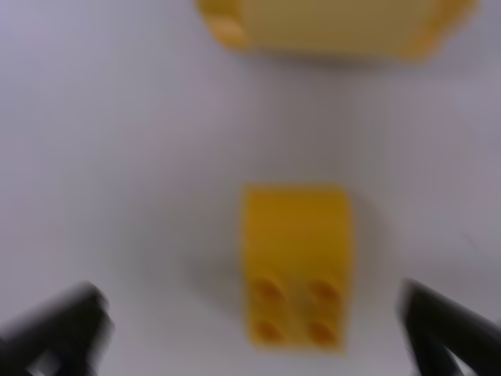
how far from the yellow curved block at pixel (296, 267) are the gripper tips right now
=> 21mm
